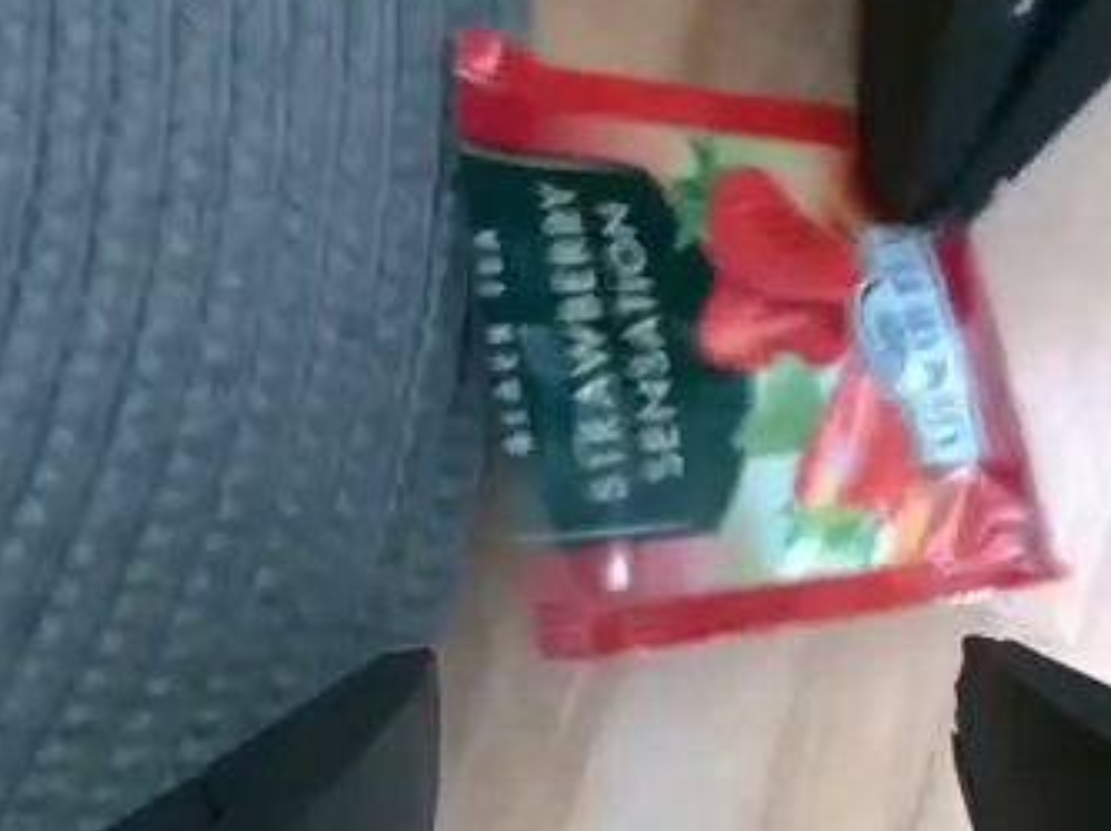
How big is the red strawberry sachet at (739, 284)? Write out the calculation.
Physical size ≈ 6.1 cm
Opposite edges: (707, 92), (795, 619)
Size in the image = √((795 - 707)² + (619 - 92)²) = 534 px
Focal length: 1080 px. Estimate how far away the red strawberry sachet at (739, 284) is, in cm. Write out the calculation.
Depth = focal length · physical size / size in the image = 1080 · 6.1 / 534 = 12.3 cm
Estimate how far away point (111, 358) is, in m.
0.11
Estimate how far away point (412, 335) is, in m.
0.12
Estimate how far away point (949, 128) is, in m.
0.12
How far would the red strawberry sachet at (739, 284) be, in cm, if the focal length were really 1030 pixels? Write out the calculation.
Depth = focal length · physical size / size in the image = 1030 · 6.1 / 534 = 11.8 cm
